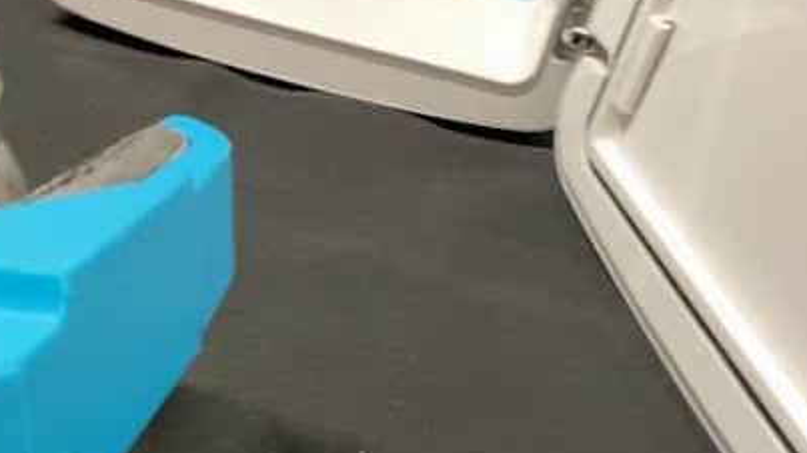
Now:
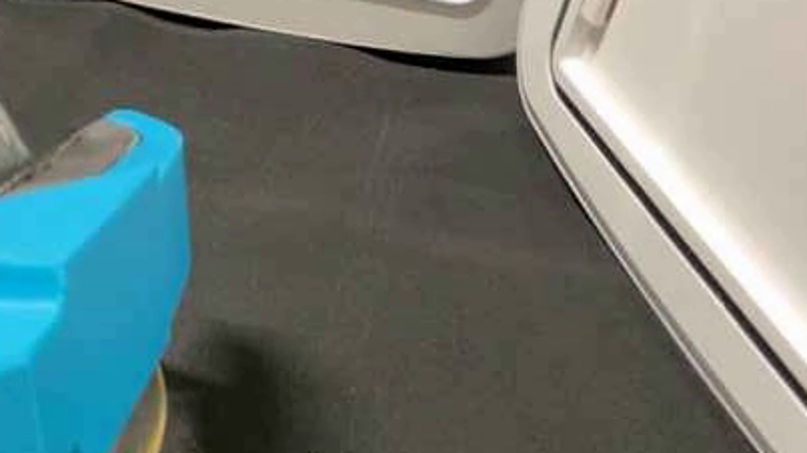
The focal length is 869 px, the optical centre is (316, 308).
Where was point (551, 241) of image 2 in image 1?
[576, 293]
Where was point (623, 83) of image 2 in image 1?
[647, 163]
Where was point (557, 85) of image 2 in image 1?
[589, 160]
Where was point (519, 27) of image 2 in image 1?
[559, 108]
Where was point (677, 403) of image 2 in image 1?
[676, 438]
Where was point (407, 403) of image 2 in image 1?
[444, 418]
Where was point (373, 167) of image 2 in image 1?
[425, 218]
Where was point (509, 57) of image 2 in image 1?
[549, 132]
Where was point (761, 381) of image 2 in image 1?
[748, 422]
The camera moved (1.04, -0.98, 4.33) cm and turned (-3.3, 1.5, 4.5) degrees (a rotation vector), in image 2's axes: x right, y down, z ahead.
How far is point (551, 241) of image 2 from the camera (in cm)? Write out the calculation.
Match in image 1: (576, 293)
Lens distortion: small
Without the rotation = (576, 293) rotated by (3.3, -1.5, -4.5) degrees = (548, 224)
Shift in y = 224 - 241 = -17 px
Pixels from centre = 224 - 308 = -84 px
Depth = (focal length × move down - pixels from centre × move ahead) / shift = (869 × (-0.98) - (-84) × 4.33) / (-17) = (-851.62 - (-363.72)) / (-17) = -487.9 / (-17) = 28.7 cm
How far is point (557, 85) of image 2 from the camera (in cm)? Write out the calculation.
Match in image 1: (589, 160)
Lens distortion: small
Without the rotation = (589, 160) rotated by (3.3, -1.5, -4.5) degrees = (553, 89)
Shift in x = 553 - 557 = -4 px, too small to triangulate
Depth by eye ≈ 29.4 cm
